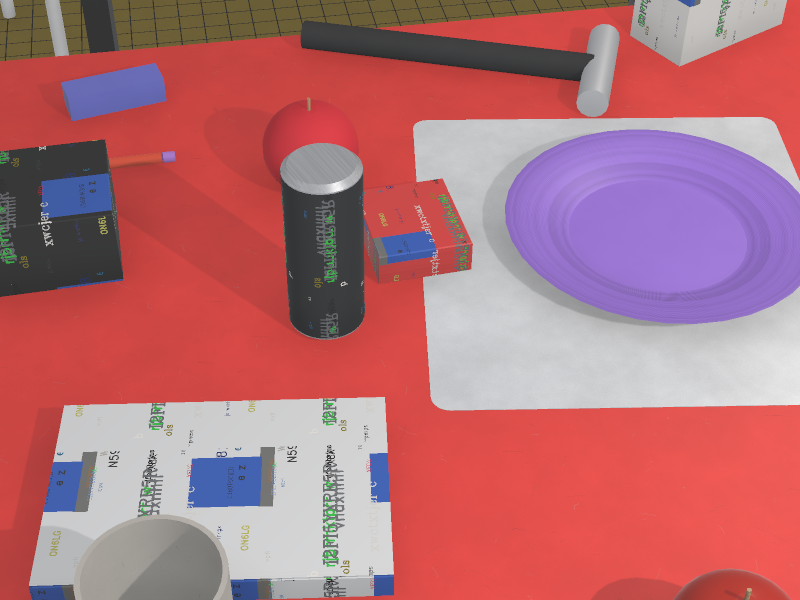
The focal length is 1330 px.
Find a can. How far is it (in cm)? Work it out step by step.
Pixel: (324, 239)
Edge pixels: (320, 143), (326, 339)
Size in the image = √((326 − 320)² + (339 − 143)²) = 196 px
Physical size ≈ 13.8 cm
Depth = focal length × physical size / size in the image = 1330 × 13.8 / 196 = 93.6 cm
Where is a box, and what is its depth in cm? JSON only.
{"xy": [414, 231], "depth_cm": 96.8}
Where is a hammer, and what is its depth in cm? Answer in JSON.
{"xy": [482, 55], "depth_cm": 116.1}
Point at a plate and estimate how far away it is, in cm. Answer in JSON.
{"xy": [658, 226], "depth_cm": 101.0}
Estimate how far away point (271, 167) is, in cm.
101.6
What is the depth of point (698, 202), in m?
1.03
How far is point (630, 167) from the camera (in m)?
1.06
